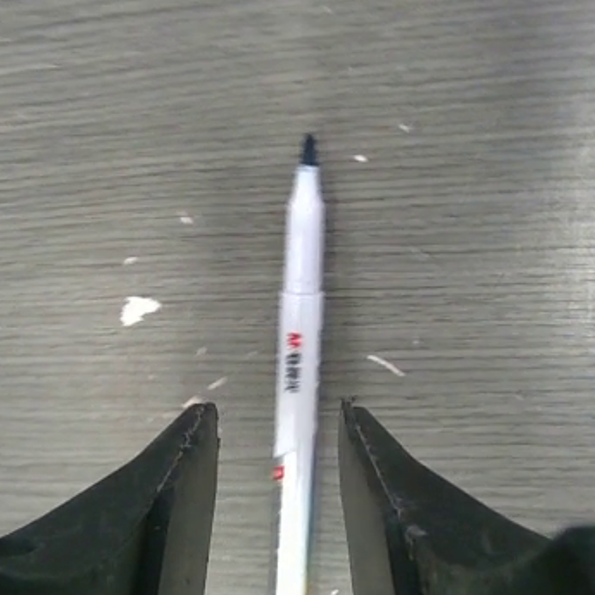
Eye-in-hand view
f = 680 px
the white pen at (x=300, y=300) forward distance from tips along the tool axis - 29 millimetres
